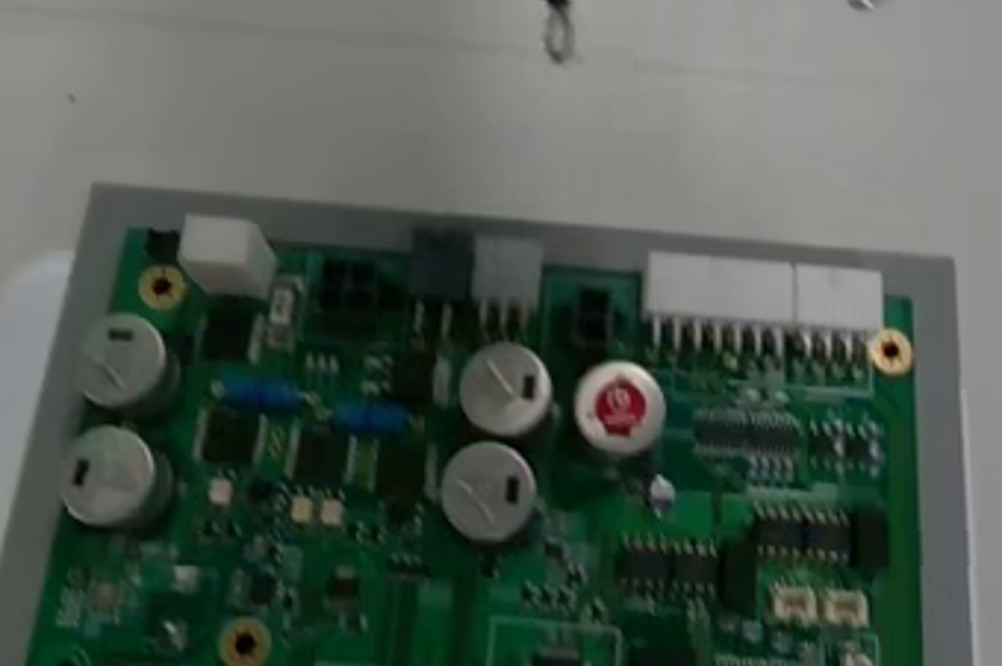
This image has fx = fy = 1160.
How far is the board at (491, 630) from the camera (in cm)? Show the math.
Real size ≈ 16.9 cm
Edges: (43, 597), (922, 662)
Size in pixels = √((922 - 43)² + (662 - 597)²) = 881 px
Distance from the camera = focal length × real size / size in pixels = 1160 × 16.9 / 881 = 22.3 cm
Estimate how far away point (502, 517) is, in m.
0.216
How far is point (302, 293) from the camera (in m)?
0.243
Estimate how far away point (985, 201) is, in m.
0.425
